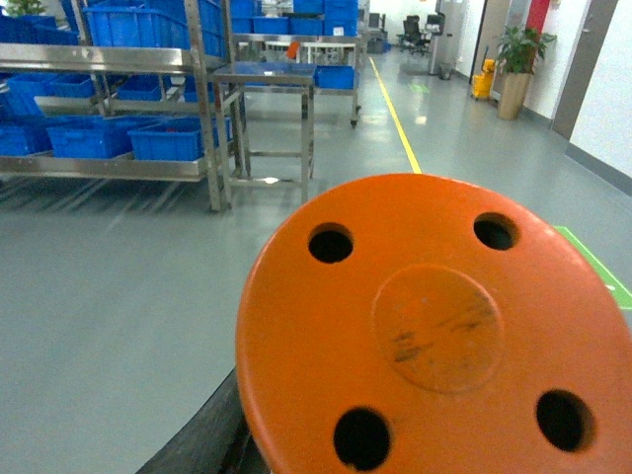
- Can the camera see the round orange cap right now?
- Yes
